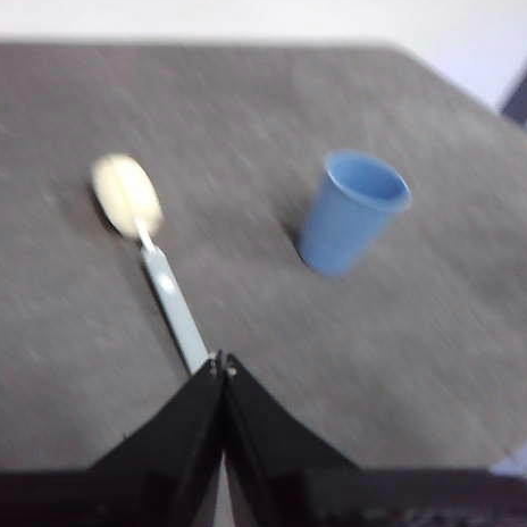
Operator: Should the gripper move right or left so that it ends up farther from the cup?
Robot: Left
Operator: Which way along the left-right axis of the frame is the hand from the grey handle?
Robot: Right
